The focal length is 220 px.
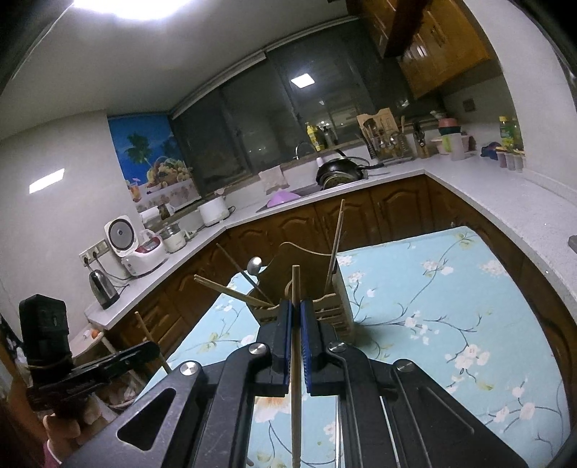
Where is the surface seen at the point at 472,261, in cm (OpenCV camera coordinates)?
(38.8, 3.2, 36.3)

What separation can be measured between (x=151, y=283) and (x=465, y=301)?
1.265m

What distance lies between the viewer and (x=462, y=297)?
0.307m

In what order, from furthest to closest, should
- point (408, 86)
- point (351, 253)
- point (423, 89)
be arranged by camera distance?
point (408, 86) > point (423, 89) > point (351, 253)

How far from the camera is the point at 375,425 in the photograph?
39 mm

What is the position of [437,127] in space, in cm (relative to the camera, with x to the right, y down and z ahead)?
(110.6, -91.3, 125.0)

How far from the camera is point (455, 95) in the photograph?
101.8cm

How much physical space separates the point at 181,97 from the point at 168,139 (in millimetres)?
514

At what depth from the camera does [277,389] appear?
2.49 inches

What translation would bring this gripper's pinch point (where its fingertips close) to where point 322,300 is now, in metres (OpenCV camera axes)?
(0.041, 0.039, 0.175)

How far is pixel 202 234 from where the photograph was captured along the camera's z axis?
1658 millimetres

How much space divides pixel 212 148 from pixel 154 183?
722 millimetres

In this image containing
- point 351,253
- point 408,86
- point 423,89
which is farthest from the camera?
point 408,86

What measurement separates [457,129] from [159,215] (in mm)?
2430

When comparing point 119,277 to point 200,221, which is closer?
point 119,277

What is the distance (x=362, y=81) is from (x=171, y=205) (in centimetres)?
209.6

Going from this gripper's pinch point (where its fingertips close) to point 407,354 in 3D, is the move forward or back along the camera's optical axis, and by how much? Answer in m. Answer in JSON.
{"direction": "forward", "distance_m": 0.144}

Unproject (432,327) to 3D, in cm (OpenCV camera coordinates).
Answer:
(22.5, 13.1, 29.1)

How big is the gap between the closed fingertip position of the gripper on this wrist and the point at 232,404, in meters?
0.084

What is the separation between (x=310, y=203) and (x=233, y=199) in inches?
41.29

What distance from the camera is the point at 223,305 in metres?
0.625

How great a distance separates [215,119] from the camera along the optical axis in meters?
1.955

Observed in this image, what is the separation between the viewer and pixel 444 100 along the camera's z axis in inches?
48.61

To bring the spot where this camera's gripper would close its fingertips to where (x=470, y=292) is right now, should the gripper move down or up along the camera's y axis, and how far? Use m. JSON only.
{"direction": "down", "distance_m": 0.047}

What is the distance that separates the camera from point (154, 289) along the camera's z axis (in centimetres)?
100.4

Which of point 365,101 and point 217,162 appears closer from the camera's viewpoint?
point 365,101

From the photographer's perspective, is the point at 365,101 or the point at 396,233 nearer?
the point at 396,233
